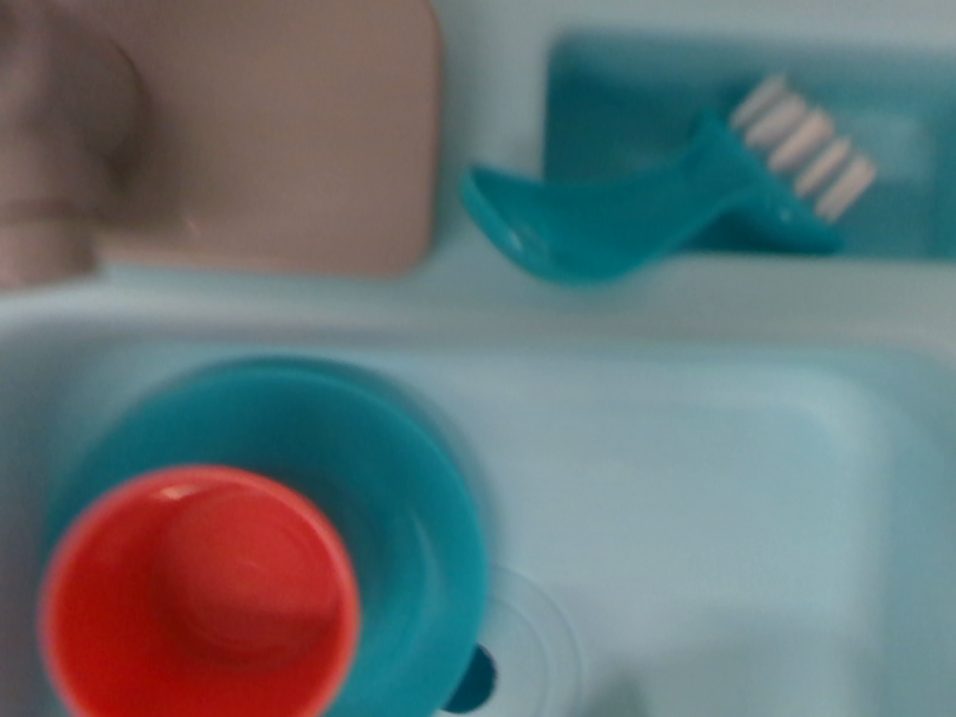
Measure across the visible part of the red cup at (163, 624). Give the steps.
Actual size: about 5.8 cm
Edge pixels: (44, 655), (354, 577)
Size in pixels = sqrt((354 - 44)^2 + (655 - 577)^2) = 320 px
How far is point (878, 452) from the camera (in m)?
0.25
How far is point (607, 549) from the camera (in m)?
0.26
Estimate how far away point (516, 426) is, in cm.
25.4
